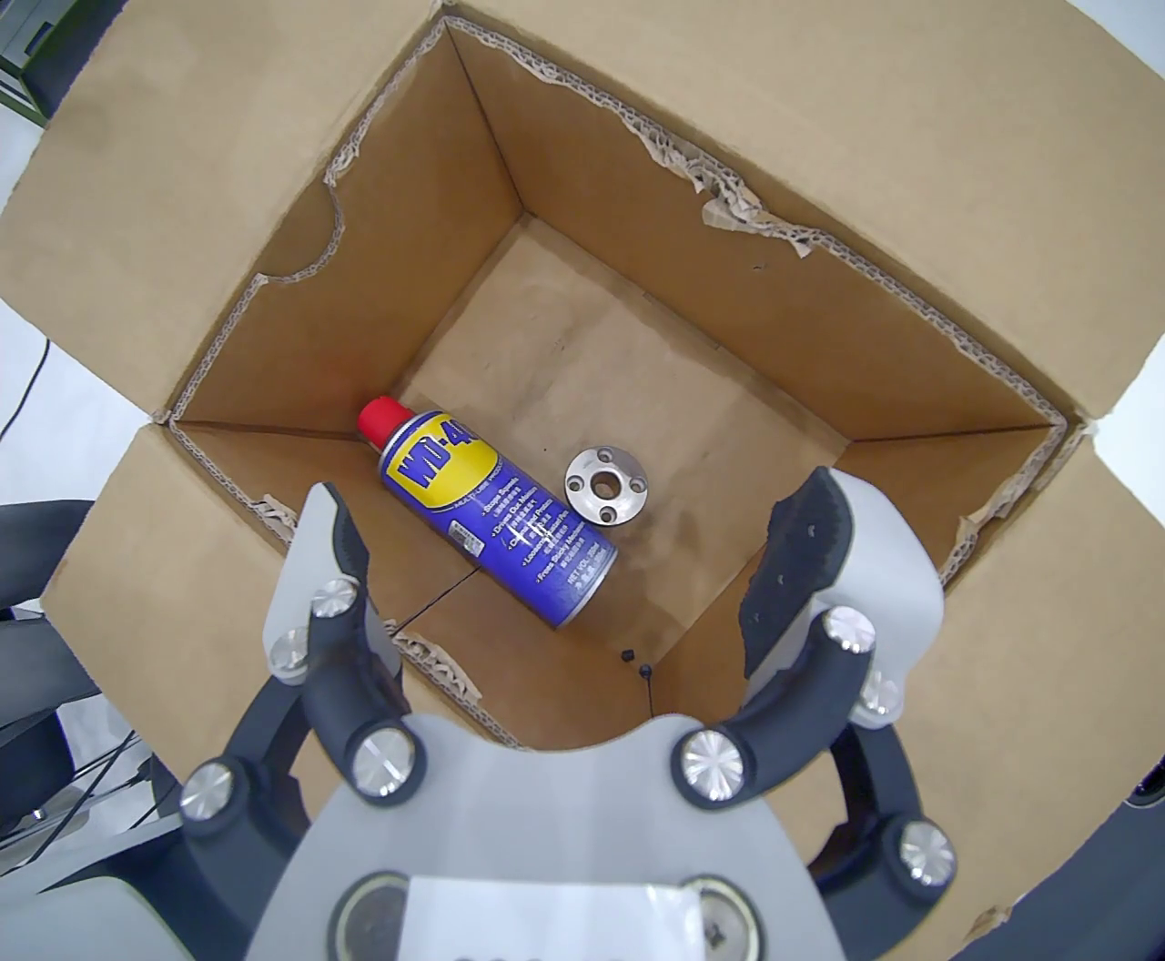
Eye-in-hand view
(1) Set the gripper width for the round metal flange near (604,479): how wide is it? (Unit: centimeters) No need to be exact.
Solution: 5 centimeters
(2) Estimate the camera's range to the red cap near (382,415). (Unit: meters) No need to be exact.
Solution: 0.29 meters
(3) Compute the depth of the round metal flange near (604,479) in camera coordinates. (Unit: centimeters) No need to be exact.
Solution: 30 centimeters
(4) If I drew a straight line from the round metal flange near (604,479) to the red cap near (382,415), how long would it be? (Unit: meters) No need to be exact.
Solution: 0.15 meters
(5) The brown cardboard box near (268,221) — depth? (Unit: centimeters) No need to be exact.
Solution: 18 centimeters
